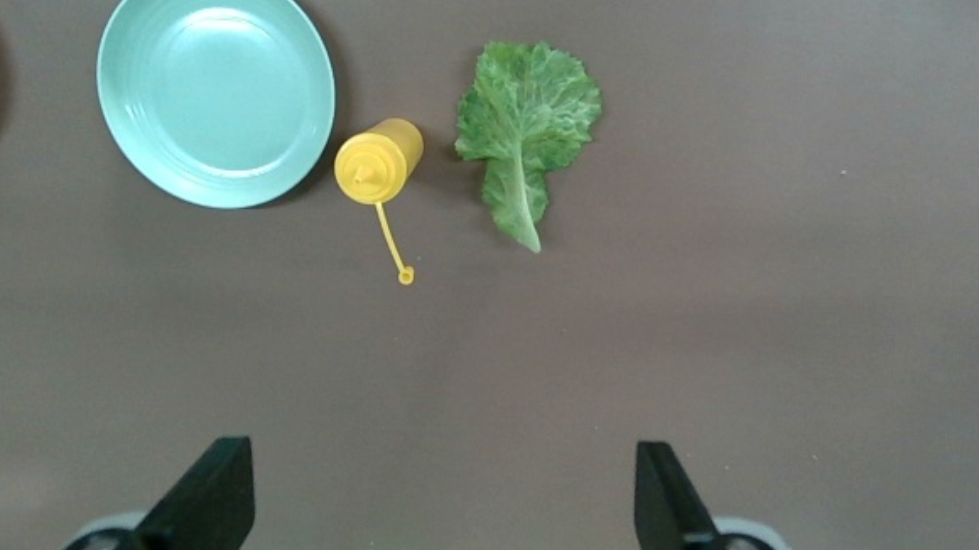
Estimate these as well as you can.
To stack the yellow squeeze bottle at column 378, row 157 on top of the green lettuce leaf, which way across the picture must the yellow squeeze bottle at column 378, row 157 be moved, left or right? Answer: right
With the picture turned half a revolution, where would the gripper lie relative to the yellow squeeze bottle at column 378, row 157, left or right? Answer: left
